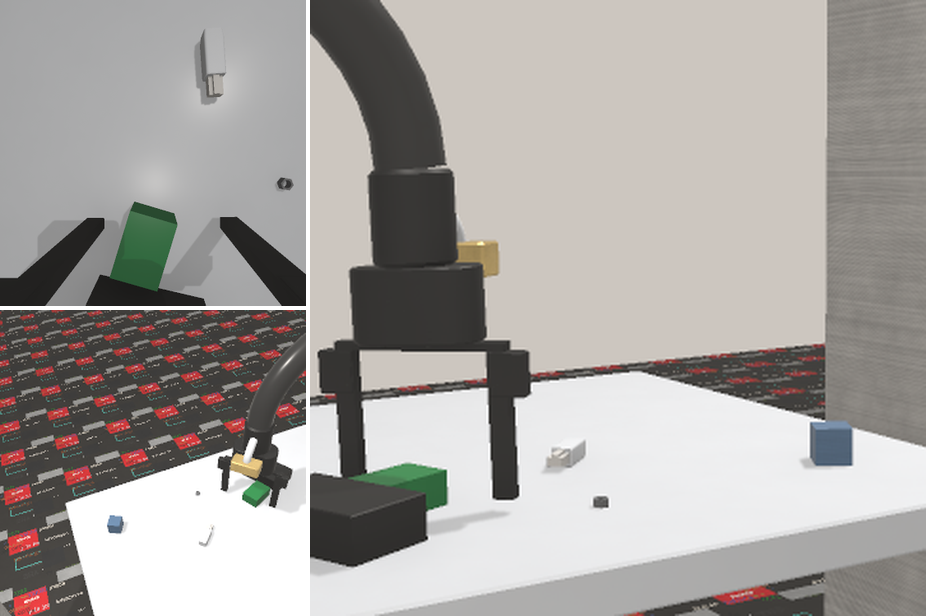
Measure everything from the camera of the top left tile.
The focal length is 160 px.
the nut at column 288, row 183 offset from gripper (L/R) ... 0.109 m right
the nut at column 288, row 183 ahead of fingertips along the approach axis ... 0.008 m
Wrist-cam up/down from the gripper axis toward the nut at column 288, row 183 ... up
